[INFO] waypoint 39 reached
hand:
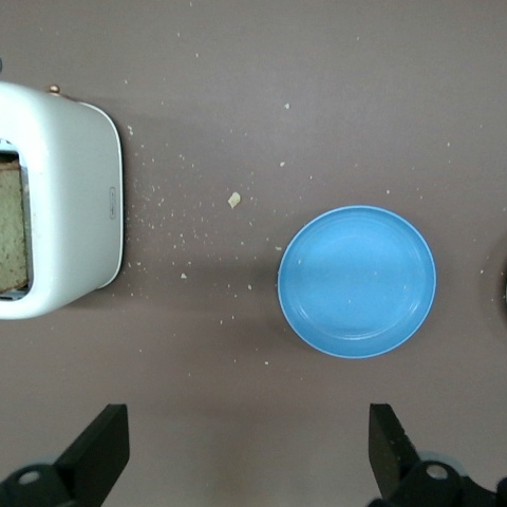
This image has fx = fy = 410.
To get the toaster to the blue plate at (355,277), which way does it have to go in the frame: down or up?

down

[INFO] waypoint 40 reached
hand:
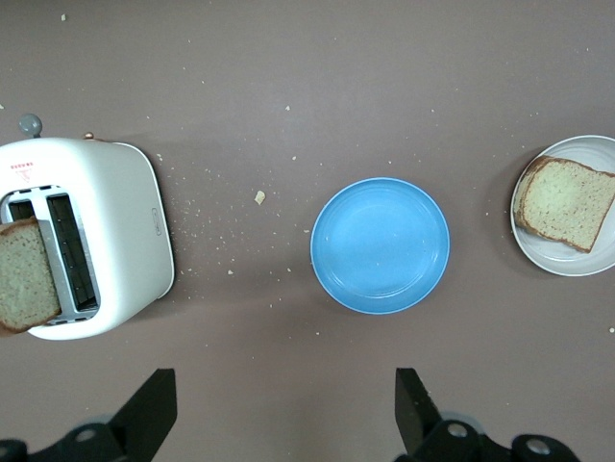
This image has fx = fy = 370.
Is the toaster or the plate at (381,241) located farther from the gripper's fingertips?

the plate

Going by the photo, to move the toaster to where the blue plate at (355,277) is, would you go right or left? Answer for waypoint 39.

right

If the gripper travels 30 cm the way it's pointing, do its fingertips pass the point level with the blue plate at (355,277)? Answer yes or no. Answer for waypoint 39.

no

